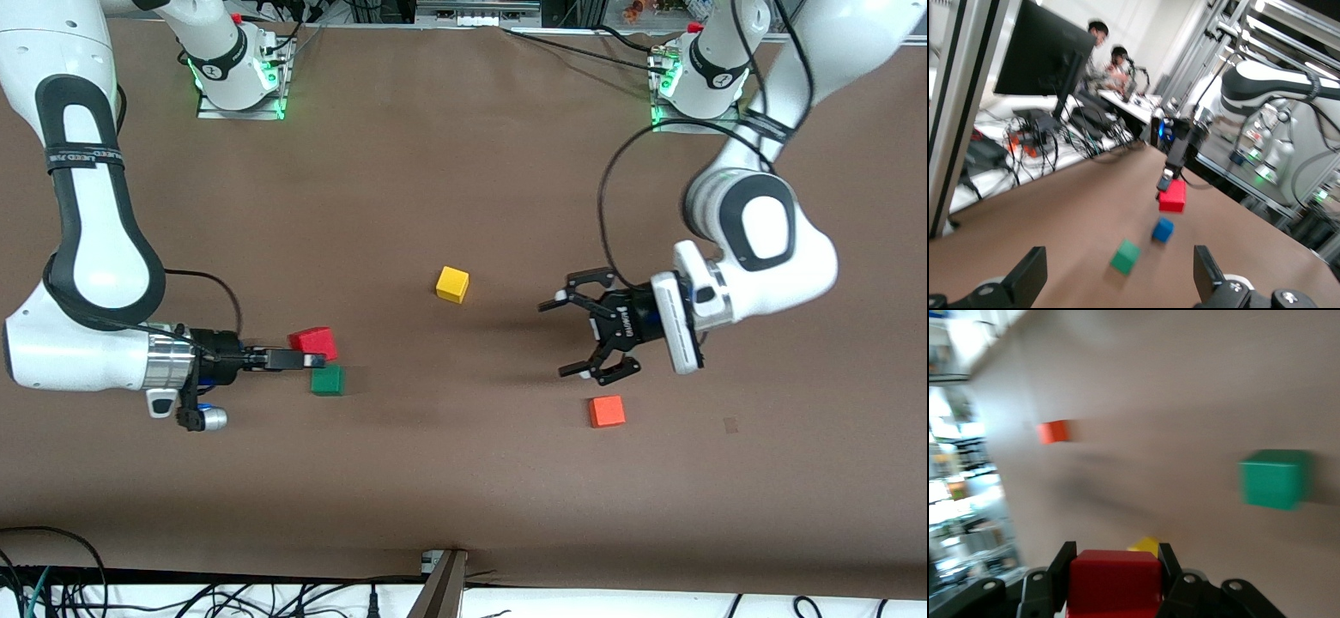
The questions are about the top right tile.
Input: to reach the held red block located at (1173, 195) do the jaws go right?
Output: Yes
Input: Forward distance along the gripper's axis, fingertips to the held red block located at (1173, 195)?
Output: About 0.403 metres
